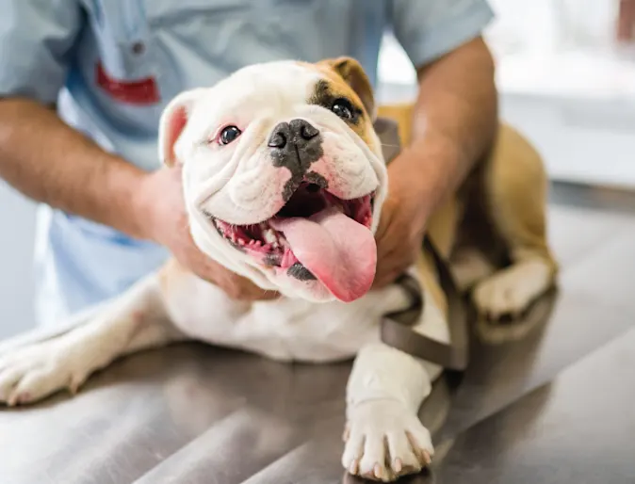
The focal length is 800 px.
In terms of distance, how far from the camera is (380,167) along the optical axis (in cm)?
93

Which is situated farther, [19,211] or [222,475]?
[19,211]

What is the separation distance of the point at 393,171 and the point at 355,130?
194 mm

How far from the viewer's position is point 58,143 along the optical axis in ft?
4.11

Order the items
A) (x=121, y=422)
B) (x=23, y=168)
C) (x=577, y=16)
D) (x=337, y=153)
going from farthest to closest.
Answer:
(x=577, y=16) → (x=23, y=168) → (x=121, y=422) → (x=337, y=153)

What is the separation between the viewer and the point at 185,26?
1.32 metres

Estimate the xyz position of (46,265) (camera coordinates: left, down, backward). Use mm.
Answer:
(535, 46, -1586)

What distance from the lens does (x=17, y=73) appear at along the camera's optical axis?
4.23 ft

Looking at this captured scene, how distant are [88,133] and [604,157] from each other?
4.61 ft

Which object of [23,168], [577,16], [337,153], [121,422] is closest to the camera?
[337,153]

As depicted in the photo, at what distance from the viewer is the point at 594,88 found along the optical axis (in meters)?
2.20

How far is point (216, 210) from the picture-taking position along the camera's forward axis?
90cm

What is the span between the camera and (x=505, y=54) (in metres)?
2.38

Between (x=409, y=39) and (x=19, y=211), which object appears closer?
(x=409, y=39)

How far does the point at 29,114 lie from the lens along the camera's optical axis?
4.21 ft

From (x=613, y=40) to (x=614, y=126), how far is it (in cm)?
24

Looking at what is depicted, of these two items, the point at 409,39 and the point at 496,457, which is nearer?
the point at 496,457

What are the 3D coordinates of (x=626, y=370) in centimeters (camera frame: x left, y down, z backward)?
(-42, 17, -108)

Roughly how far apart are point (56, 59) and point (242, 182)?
2.14ft

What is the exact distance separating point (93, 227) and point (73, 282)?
13 centimetres

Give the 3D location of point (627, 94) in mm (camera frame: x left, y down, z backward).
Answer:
(-840, -399, -2172)

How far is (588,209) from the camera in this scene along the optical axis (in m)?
1.80

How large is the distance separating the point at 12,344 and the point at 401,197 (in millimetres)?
602
